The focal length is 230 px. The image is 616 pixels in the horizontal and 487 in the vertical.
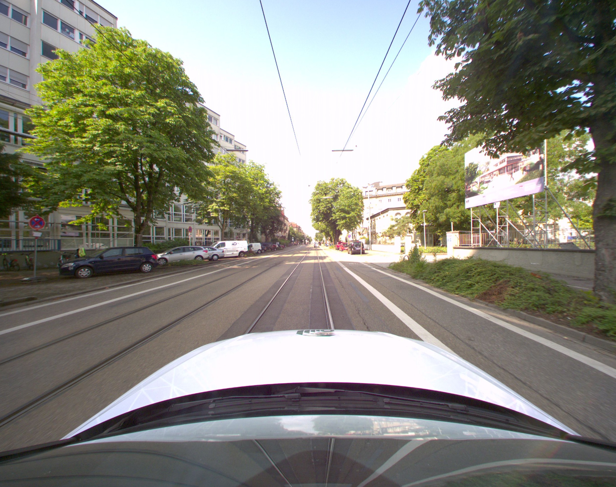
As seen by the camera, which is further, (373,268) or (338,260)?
(338,260)

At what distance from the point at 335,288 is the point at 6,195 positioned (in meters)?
14.9

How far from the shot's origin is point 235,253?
26.7 metres

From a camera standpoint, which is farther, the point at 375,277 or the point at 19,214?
the point at 19,214

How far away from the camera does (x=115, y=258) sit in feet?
40.9

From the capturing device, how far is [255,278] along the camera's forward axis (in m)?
10.1

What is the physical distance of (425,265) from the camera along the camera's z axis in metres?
9.48

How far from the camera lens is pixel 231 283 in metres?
8.86

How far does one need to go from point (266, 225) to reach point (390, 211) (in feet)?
87.6

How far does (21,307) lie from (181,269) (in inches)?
311

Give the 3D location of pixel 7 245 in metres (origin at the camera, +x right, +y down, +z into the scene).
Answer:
(-22.33, 0.26, 16.87)

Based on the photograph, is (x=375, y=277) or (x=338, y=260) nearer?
(x=375, y=277)

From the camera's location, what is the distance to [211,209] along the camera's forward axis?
26952 millimetres

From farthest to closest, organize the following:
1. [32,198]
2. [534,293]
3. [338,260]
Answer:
[338,260]
[32,198]
[534,293]

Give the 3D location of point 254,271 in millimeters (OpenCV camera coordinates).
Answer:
(-3103, 1567, 12322)

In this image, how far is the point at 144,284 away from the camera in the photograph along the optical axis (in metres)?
9.18

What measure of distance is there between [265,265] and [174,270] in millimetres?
5407

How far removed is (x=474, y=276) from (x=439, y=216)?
21984mm

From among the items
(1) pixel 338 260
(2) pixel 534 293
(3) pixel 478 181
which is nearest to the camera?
(2) pixel 534 293

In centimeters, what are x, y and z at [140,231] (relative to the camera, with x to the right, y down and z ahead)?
(-1771, -110, 2376)

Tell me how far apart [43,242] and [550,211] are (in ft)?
143

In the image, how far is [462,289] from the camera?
6.93 meters

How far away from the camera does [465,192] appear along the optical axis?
1482cm
